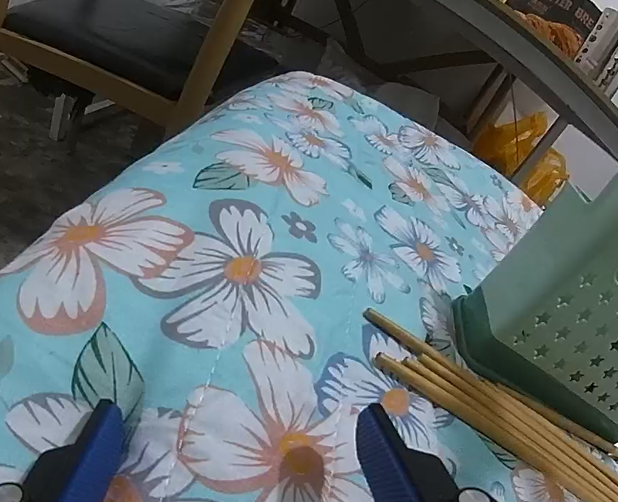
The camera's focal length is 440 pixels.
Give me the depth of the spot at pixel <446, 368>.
The depth is 7.7 in.
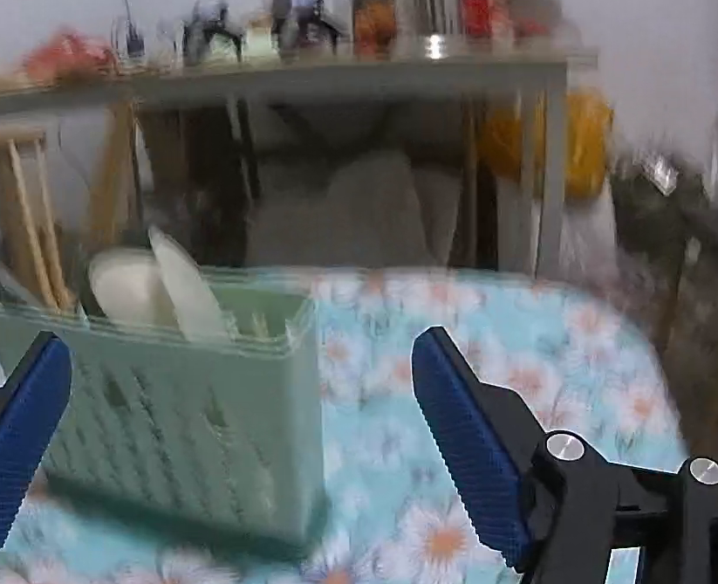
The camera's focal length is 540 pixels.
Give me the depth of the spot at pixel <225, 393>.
The depth is 8.5 in.
